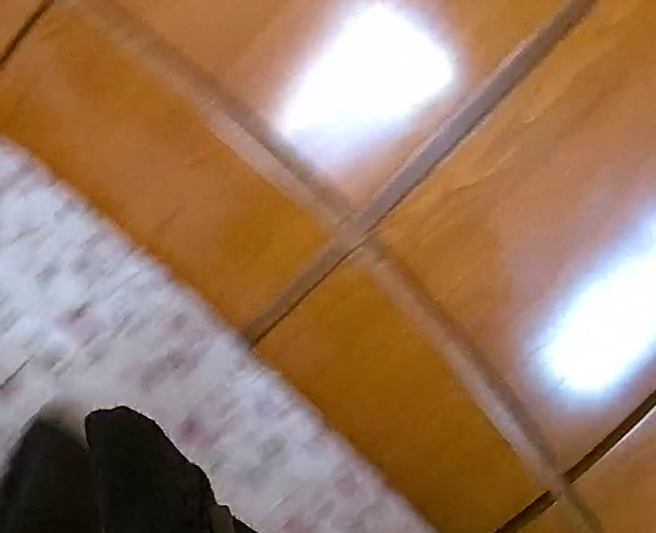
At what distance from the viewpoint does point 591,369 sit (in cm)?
56.8

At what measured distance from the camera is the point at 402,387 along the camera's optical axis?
0.561 metres

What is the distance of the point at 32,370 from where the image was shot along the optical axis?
23.9 cm

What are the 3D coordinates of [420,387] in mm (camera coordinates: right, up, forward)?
(97, -119, 562)

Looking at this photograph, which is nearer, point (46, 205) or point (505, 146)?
point (46, 205)

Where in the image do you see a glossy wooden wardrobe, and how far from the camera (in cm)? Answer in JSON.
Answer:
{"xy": [362, 54], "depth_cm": 50.3}

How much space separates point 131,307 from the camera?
38.0 centimetres

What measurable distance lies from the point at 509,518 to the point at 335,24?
55.9 centimetres

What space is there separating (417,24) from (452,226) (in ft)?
0.639

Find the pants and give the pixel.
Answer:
[144,490]

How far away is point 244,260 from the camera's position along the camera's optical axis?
53.1 cm

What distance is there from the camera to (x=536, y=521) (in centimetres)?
60.1

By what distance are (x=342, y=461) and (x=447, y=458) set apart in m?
0.154

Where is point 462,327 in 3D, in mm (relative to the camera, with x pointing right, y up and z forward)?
(137, -56, 554)

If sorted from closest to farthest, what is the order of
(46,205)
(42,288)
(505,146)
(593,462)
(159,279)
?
1. (42,288)
2. (46,205)
3. (159,279)
4. (505,146)
5. (593,462)

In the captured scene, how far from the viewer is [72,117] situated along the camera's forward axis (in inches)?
19.49

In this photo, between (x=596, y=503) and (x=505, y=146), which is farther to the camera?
(x=596, y=503)

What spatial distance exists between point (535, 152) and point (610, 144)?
0.092 meters

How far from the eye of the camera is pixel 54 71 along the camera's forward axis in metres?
0.486
